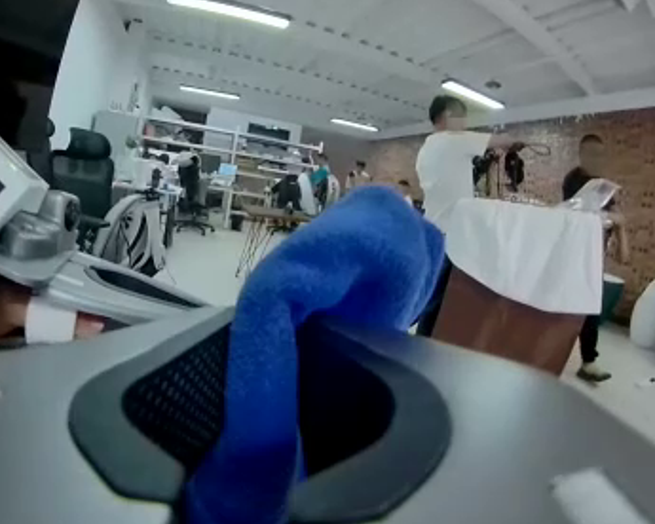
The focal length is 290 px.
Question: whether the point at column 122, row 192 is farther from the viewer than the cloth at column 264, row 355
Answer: Yep

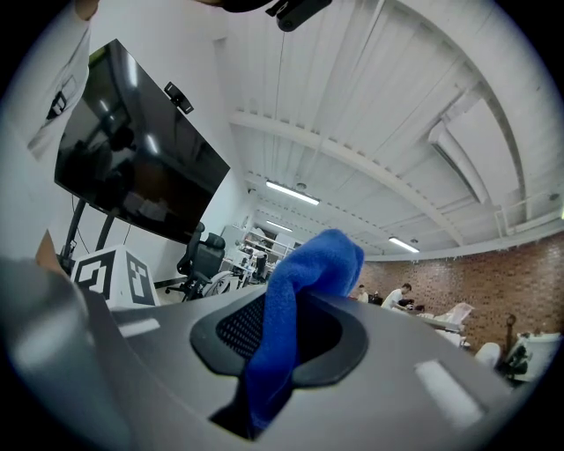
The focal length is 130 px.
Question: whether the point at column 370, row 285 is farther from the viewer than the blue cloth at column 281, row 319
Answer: Yep

